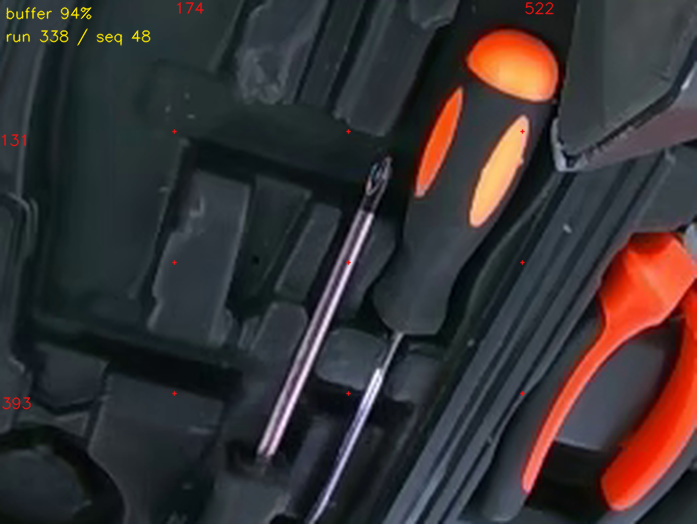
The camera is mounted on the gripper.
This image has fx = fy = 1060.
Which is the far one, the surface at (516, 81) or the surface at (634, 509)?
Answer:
The surface at (634, 509)
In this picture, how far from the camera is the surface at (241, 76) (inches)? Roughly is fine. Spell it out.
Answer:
Nine inches
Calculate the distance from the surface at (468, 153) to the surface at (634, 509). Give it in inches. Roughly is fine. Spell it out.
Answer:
Five inches
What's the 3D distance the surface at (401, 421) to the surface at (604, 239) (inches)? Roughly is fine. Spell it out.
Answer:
Three inches
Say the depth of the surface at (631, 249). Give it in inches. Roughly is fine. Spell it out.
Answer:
Ten inches
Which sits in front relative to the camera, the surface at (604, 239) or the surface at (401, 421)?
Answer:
The surface at (604, 239)
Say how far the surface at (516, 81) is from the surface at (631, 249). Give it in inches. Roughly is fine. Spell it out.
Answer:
Two inches
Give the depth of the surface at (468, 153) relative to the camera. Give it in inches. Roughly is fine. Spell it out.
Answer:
Nine inches
